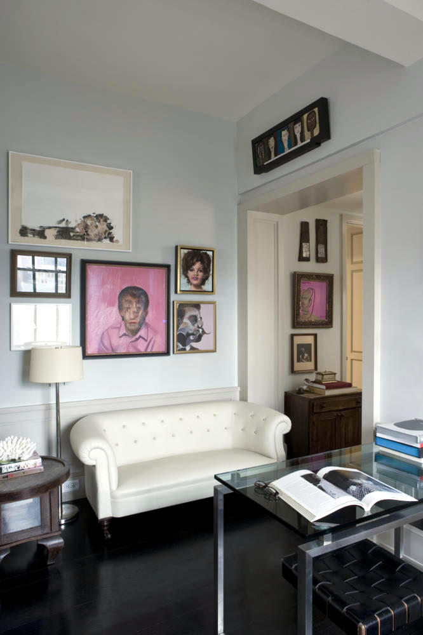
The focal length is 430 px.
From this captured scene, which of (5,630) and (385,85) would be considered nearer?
(5,630)

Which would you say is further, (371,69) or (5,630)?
(371,69)

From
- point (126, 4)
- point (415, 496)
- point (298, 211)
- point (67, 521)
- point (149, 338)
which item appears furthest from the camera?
point (298, 211)

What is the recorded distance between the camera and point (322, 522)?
65.9 inches

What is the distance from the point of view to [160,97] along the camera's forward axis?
4062 millimetres

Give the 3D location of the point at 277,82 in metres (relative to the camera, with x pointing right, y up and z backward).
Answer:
(0.60, 2.11, -3.83)

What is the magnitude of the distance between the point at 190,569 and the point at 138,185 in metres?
3.23

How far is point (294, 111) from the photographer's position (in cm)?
377

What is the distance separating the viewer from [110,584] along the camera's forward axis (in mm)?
2609

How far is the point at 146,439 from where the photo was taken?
3.77 meters

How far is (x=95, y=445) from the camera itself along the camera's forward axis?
10.2 ft

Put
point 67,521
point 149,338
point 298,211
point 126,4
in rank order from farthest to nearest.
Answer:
point 298,211
point 149,338
point 67,521
point 126,4

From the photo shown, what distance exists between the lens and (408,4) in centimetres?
223

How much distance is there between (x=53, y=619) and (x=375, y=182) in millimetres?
3331

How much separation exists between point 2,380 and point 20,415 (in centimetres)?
33

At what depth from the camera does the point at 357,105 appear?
3.14 metres

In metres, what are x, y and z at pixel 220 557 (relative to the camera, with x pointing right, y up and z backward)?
(0.05, -1.22, -2.17)

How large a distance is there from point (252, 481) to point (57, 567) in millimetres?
1619

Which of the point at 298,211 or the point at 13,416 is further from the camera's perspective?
the point at 298,211

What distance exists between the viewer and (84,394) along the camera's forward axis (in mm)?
3830

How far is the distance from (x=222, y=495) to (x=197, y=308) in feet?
7.82

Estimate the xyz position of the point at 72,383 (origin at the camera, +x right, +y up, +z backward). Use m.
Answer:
(-1.22, -0.59, -3.77)

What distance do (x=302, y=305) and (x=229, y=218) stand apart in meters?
1.35
